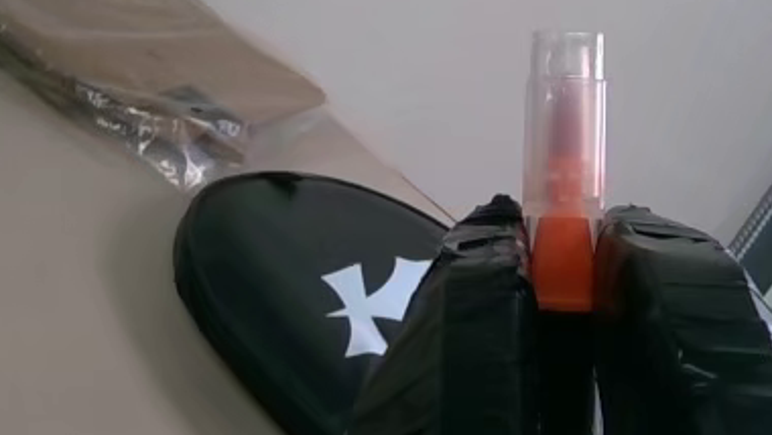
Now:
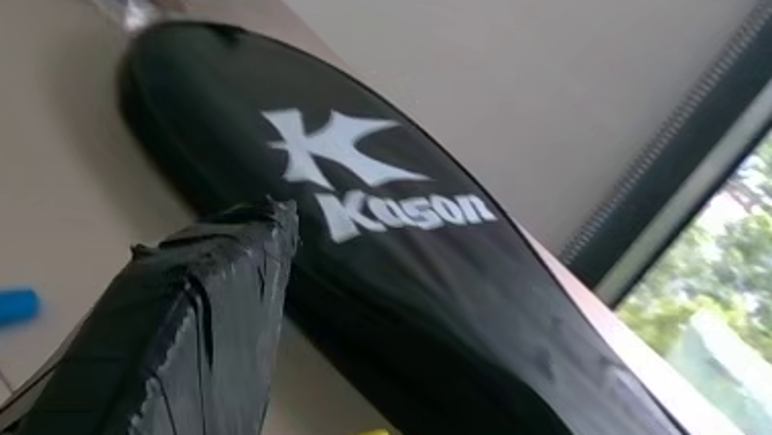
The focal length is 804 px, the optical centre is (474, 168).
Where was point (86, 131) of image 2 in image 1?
[152, 313]
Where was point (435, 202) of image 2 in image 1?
hidden
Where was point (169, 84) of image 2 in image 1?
[229, 256]
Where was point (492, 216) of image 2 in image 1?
hidden
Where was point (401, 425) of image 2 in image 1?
out of view
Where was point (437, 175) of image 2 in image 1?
hidden
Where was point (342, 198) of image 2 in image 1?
hidden
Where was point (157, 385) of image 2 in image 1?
on the gripper
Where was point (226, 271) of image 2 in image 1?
on the gripper
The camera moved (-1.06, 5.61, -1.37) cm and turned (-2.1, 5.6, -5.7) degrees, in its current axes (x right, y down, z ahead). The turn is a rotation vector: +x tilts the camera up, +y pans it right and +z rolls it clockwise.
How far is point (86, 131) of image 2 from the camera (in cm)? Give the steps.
Same point in image 1: (152, 313)
Lens distortion: small
Without the rotation = (152, 313) rotated by (2.1, -5.6, 5.7) degrees = (47, 251)
Shift in y = 251 − 131 = 120 px
Pixels from centre = 251 − 168 = 83 px
Depth = (focal length × move down − pixels from centre × move ahead) / shift = (804 × 5.61 − 83 × (-1.37)) / 120 = (4510.44 − (-113.71)) / 120 = 4624.15 / 120 = 38.5 cm
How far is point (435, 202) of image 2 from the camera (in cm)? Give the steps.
Same point in image 1: hidden, so can't triangulate
Depth ≈ 43.2 cm
